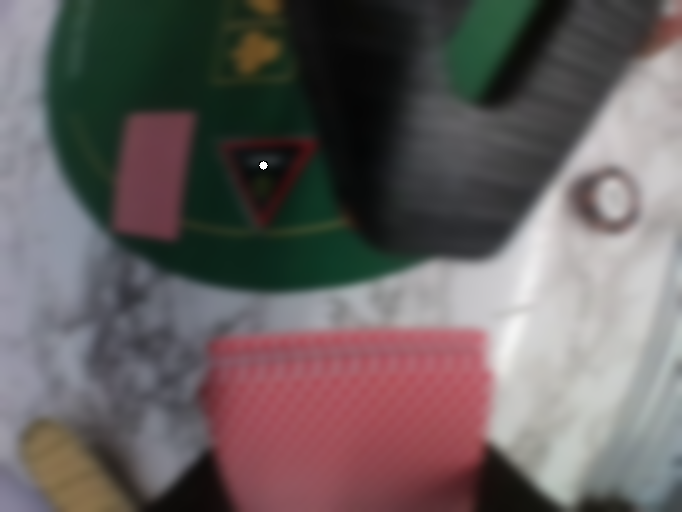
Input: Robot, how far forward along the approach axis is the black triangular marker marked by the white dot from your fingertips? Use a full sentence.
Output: Moving straight along its axis, the tool tip reaches the level of the black triangular marker marked by the white dot after 15.0 cm.
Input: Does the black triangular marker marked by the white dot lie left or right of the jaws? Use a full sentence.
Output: To line up with the black triangular marker marked by the white dot, the gripper must shift left.
